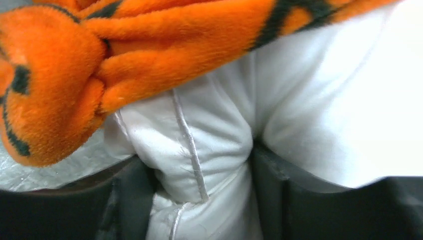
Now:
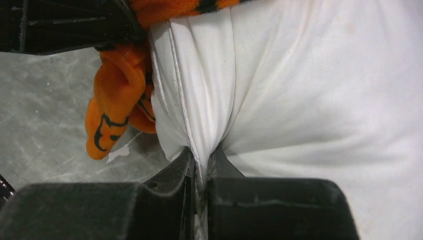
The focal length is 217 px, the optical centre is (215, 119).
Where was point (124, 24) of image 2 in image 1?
moved
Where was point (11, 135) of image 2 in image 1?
out of view
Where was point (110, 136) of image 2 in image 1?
moved
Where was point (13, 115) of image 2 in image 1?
out of view
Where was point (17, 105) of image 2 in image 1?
out of view
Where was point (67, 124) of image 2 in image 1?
out of view
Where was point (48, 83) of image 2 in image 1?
out of view
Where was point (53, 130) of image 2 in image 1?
out of view
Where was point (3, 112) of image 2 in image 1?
out of view
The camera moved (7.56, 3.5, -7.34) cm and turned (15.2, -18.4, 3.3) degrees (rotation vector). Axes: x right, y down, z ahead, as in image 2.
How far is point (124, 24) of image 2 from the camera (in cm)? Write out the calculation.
Match in image 1: it moved, so can't triangulate
Depth by eye ≈ 14.5 cm
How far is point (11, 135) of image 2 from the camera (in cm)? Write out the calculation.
Match in image 1: out of view, so can't triangulate
Depth by eye ≈ 29.7 cm
